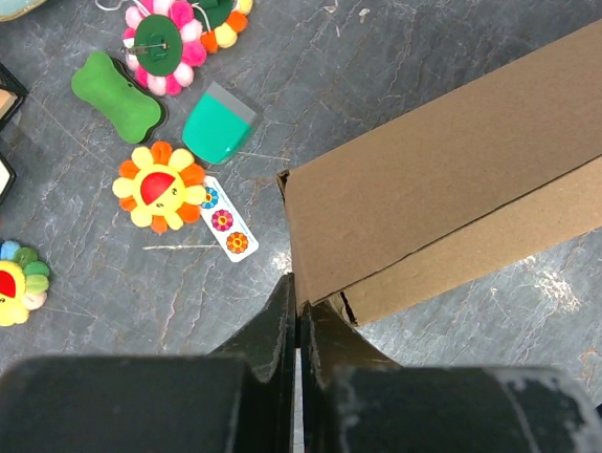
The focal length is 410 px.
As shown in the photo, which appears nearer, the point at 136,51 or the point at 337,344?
the point at 337,344

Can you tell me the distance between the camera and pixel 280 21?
1.023 ft

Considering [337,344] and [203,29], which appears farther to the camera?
[203,29]

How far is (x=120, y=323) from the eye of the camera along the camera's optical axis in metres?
0.352

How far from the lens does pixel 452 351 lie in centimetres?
32.4

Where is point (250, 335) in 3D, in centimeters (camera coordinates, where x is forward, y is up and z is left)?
(8.9, -2.4, 1.1)

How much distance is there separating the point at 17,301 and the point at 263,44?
0.291 metres

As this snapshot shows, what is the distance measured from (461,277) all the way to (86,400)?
13.3 centimetres

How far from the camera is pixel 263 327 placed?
0.093 meters

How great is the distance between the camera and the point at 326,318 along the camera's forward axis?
9.9 cm

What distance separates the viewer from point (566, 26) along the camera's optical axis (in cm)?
29.1

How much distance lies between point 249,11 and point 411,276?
0.859 feet

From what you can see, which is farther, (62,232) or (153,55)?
(62,232)

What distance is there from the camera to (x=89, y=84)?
1.026ft

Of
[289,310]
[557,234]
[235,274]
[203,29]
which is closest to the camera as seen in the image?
[289,310]

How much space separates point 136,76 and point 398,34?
0.203m

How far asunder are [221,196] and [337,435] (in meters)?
0.308

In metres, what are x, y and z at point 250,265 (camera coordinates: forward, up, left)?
(0.334, -0.032, 0.041)

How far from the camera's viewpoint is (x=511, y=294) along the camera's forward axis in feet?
1.034

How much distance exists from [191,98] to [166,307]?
173 mm

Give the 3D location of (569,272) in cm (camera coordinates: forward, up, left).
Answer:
(30.9, -3.5, -20.5)

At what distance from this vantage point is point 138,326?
350 mm

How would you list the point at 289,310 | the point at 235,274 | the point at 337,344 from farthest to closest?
the point at 235,274 → the point at 289,310 → the point at 337,344
